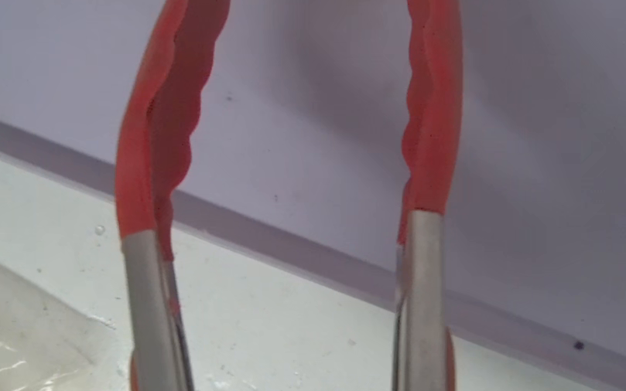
How far into the scene is the point at (x=535, y=100), counting from the camera? 17.8 cm
how far the point at (x=502, y=2) from the point at (x=535, y=100) 3.1 cm
Let me check the distance from the point at (x=314, y=292) to the point at (x=562, y=149). 9.0 cm
Estimate depth: the point at (x=109, y=256). 18.1 cm
